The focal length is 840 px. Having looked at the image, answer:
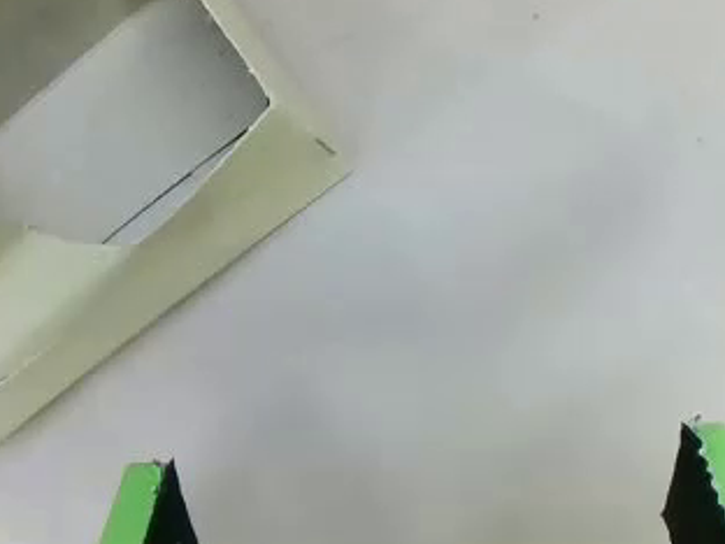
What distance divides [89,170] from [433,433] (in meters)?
0.134

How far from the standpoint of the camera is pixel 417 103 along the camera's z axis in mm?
243

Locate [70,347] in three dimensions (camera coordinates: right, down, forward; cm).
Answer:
(-8.0, 2.1, 22.2)

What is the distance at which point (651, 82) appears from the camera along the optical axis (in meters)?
0.232

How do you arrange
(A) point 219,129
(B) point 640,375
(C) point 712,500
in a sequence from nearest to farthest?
1. (C) point 712,500
2. (B) point 640,375
3. (A) point 219,129

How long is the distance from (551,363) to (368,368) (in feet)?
0.173

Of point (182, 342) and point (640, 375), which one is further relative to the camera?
point (182, 342)

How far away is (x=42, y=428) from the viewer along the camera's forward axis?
0.850 ft

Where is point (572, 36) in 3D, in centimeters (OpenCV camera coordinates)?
(6.2, -6.9, 23.6)

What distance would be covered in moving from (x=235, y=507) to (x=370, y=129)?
121 mm

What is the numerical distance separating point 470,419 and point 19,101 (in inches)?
6.91

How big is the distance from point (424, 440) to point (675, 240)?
9.2 centimetres

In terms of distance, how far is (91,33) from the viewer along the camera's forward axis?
0.828 ft

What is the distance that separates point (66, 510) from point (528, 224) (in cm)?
17.2

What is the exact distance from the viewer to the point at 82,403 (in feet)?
0.843

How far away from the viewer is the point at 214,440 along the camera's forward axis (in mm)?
249

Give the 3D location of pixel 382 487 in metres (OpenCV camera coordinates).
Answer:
(0.006, 0.063, 0.240)

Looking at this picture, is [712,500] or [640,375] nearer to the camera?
[712,500]

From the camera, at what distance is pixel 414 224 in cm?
24.2

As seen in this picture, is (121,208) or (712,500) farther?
(121,208)

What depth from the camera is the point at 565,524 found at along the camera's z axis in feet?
0.758

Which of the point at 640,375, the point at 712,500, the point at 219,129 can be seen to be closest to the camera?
the point at 712,500

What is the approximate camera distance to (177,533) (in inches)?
5.14
